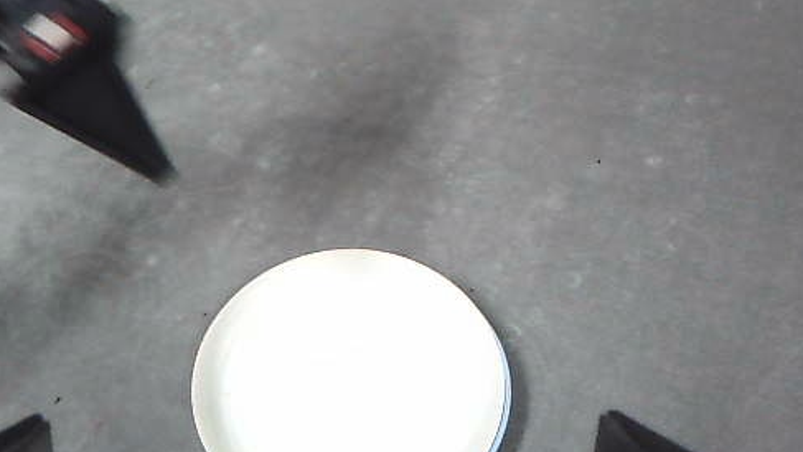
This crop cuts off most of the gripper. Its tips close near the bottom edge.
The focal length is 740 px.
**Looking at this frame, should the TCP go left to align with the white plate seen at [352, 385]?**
No

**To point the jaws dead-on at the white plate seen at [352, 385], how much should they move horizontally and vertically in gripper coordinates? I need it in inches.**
The gripper should go 0.8 inches right and 7.6 inches down.

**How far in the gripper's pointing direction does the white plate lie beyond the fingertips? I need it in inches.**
I'd say 13.3 inches.

